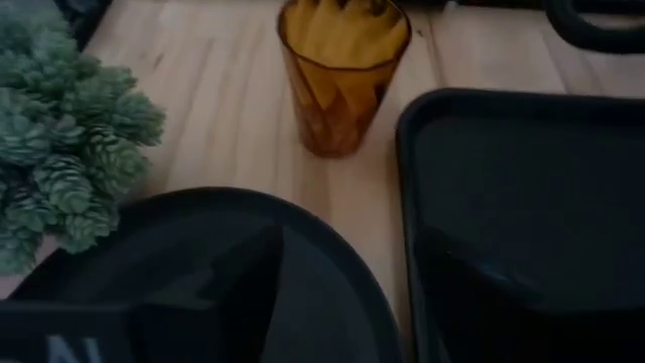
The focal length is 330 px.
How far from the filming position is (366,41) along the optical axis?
24.7 centimetres

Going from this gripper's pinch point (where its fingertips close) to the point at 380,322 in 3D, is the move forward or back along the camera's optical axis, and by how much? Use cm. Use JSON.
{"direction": "forward", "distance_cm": 10.7}

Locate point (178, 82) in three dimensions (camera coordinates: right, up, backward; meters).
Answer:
(-0.148, 0.104, -0.329)

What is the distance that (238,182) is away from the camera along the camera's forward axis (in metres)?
0.28

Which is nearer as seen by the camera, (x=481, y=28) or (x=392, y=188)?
(x=392, y=188)

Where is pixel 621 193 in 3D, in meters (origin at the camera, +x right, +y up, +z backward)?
(0.262, -0.007, -0.285)

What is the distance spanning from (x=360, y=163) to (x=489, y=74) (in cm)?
19.0

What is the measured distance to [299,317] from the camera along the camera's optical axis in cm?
21.8

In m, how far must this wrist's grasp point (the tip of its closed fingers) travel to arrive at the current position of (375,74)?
0.13

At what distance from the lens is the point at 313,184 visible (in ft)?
0.92

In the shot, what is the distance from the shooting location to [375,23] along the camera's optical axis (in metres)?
0.24

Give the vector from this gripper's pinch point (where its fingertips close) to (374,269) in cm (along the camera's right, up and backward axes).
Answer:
(2.7, -4.5, -13.5)

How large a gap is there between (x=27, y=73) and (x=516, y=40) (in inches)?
17.79

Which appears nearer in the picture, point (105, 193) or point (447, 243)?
point (447, 243)

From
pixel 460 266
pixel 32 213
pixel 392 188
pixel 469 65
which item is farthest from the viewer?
pixel 469 65

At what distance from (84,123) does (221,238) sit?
0.367ft

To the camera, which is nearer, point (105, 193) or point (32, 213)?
point (32, 213)

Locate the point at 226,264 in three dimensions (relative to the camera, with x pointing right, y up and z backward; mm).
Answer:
(-22, -18, -73)

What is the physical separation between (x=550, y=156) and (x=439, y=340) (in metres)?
0.20

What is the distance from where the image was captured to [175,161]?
0.931ft

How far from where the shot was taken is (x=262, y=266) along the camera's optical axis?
0.257ft

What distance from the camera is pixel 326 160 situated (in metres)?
0.29

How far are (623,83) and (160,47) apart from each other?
20.01 inches

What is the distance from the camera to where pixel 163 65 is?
34.0 centimetres

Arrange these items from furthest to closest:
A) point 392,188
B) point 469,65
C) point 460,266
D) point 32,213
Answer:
point 469,65
point 392,188
point 32,213
point 460,266

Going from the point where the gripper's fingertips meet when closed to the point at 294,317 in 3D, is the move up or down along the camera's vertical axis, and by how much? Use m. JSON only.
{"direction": "down", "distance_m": 0.070}

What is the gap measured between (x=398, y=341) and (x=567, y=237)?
6.70 inches
